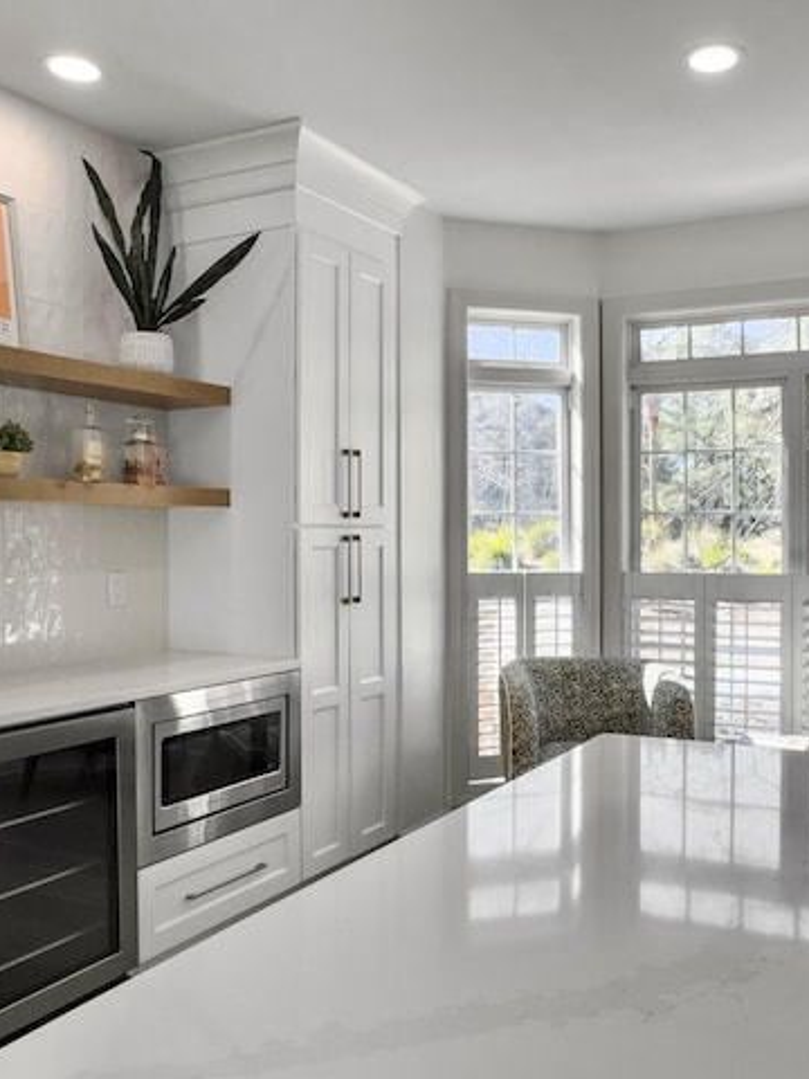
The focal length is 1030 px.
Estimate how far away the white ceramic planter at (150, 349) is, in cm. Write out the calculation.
Edge pixels: (118, 351), (174, 351)
True span: about 18.1 cm
Span in the image = 174 - 118 = 56 px
Depth = focal length * true span / span in the image = 1030 * 18.1 / 56 = 332.9 cm
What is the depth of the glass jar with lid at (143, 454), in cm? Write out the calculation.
Edge pixels: (143, 414), (143, 486)
True span: about 22.9 cm
Span in the image = 486 - 414 = 72 px
Depth = focal length * true span / span in the image = 1030 * 22.9 / 72 = 327.6 cm
